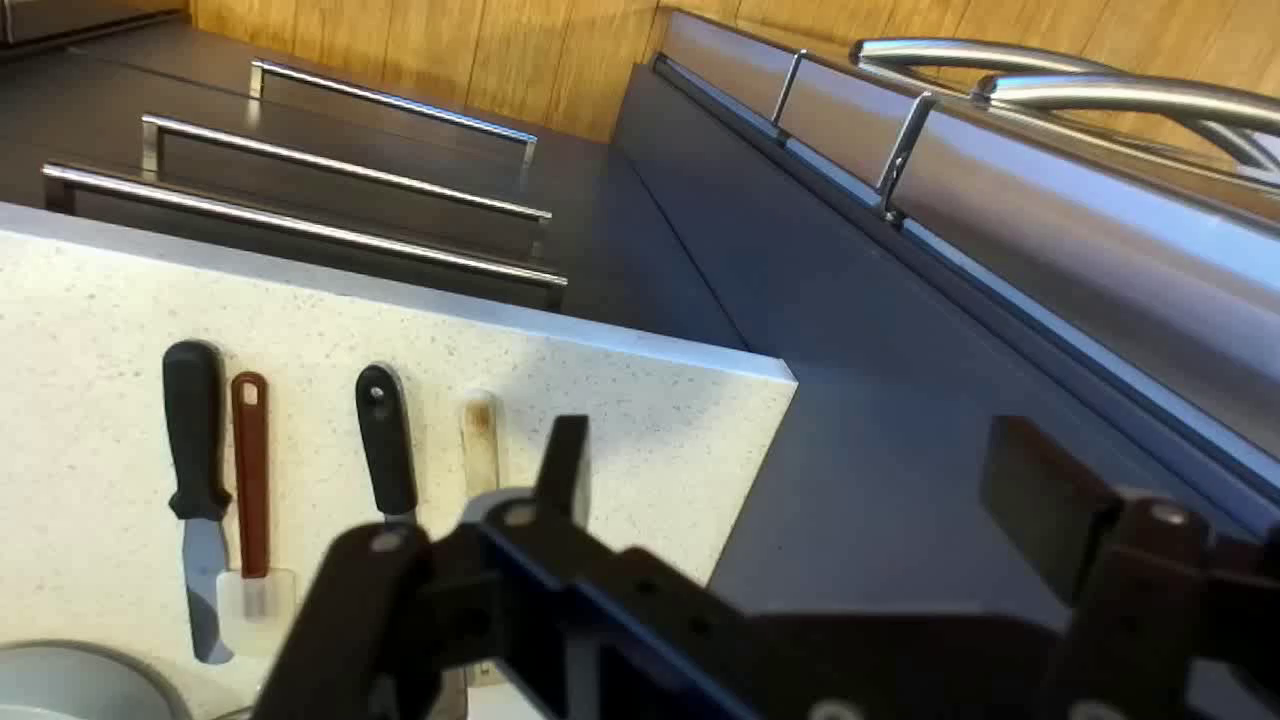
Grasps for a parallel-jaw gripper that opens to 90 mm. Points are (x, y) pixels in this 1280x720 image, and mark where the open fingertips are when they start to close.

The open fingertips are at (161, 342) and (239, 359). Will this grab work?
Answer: No

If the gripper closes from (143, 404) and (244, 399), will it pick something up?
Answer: Yes

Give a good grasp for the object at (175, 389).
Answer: [[154, 432], [240, 438]]

